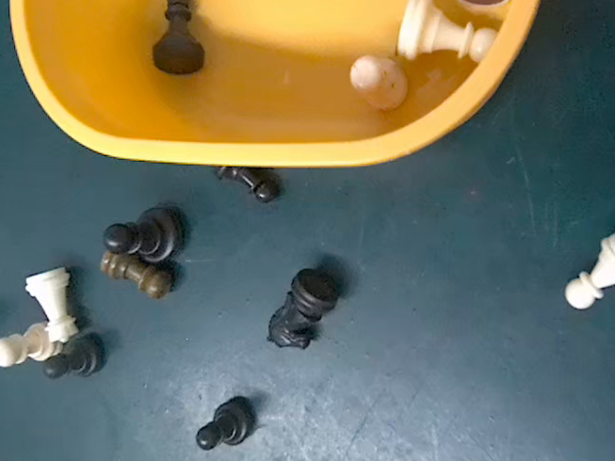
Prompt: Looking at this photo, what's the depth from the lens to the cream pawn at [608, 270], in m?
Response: 0.195

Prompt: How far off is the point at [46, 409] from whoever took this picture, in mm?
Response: 290

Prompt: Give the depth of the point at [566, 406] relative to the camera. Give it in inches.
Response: 8.3

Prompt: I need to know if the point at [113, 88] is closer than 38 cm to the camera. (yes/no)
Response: yes

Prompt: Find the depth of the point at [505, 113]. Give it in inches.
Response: 8.5

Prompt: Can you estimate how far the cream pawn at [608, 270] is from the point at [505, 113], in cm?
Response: 5.9

